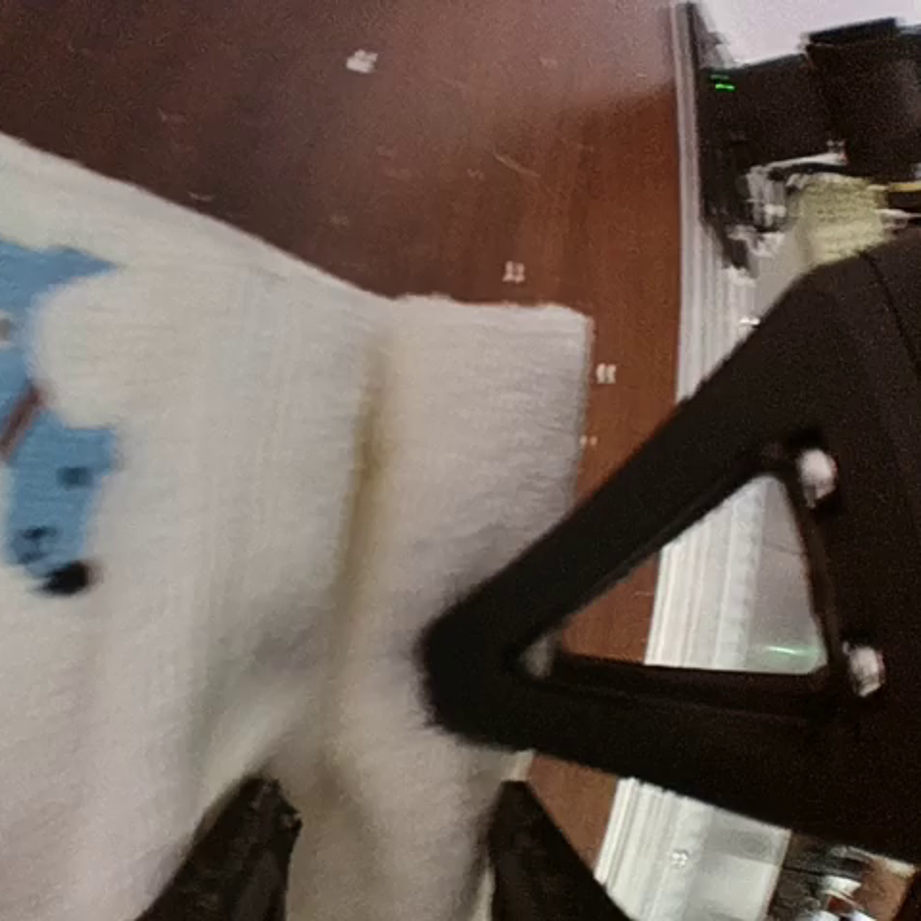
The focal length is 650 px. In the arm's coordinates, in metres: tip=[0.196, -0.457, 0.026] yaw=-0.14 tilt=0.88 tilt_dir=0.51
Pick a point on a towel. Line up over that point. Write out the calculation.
Towel: at (121, 494)
Spot straight below the gripper: (317, 782)
Error right in the image ≈ -0.038 m
Error up in the image ≈ 0.050 m
Image right, in the arm's axes = (cos(yaw), sin(yaw)) = (cos(-0.14), sin(-0.14)) = (0.990, -0.140)
Image up, in the arm's axes = (-sin(yaw), cos(yaw)) = (0.140, 0.990)
Move = error right * image right + error up * image up = -0.038 * (0.990, -0.140) + 0.050 * (0.140, 0.990) = (-0.031, 0.055) m
Target = tip + move = (0.196, -0.457) + (-0.031, 0.055) = (0.165, -0.402) m
Distance to move = sqrt((-0.031)^2 + 0.055^2) = 0.063 m
Lined up before the move (within 0.02 m)? 0.063 >= 0.02, so no
